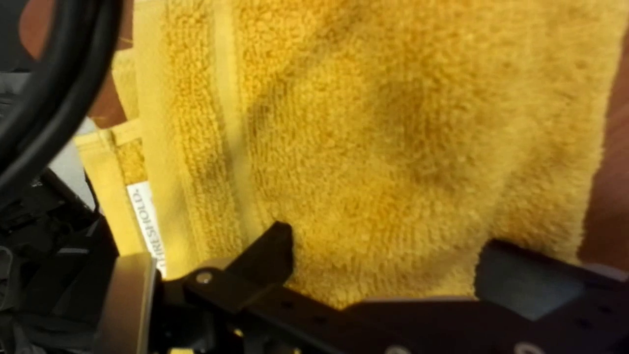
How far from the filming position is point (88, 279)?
28.32 inches

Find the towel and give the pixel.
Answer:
(374,122)

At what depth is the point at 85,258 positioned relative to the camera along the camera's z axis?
29.84 inches

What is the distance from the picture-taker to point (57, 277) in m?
0.723

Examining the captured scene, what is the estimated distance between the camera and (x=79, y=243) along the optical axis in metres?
0.790

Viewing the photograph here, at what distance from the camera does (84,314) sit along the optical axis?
661 millimetres

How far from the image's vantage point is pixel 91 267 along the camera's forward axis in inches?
29.15
